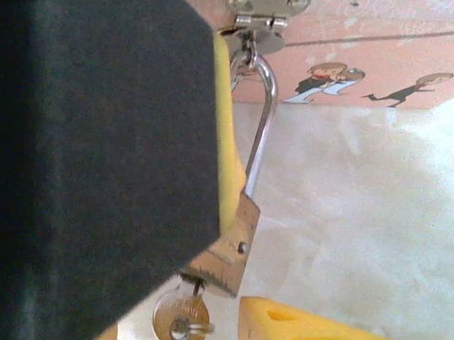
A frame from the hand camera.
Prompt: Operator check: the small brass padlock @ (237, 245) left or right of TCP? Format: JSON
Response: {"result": "right"}

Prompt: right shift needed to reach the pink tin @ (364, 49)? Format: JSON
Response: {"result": true}

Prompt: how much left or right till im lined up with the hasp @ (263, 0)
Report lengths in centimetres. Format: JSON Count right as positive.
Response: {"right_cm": 2.2}

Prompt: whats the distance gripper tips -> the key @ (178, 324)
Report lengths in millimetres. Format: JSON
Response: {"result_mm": 7}

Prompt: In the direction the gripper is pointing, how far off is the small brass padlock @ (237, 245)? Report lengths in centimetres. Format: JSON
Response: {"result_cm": 0.7}

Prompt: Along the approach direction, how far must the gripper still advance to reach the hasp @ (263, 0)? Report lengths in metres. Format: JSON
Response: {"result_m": 0.036}

